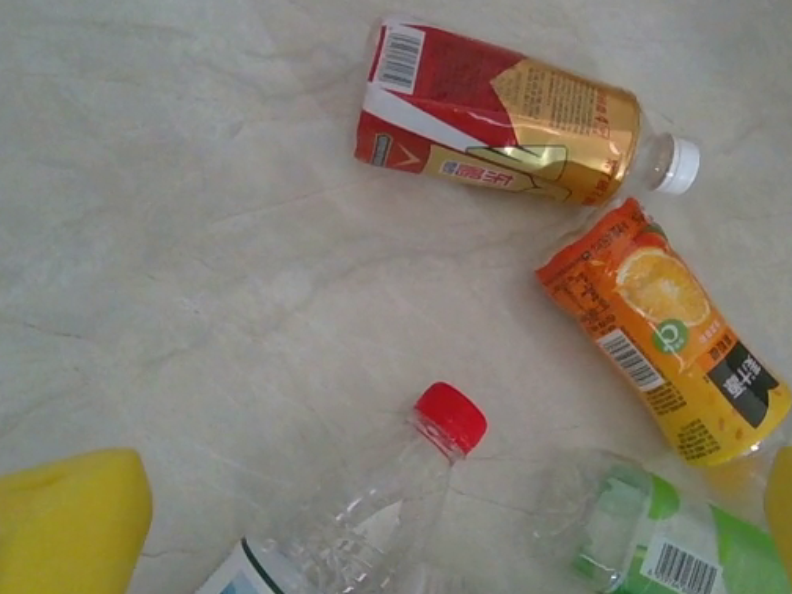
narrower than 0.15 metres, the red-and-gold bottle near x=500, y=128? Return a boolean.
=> true
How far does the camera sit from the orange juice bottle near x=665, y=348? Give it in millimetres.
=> approximately 281 millimetres
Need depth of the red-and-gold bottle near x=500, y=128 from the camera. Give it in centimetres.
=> approximately 29.1 centimetres
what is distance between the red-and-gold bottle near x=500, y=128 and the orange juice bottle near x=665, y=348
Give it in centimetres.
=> approximately 12.7 centimetres
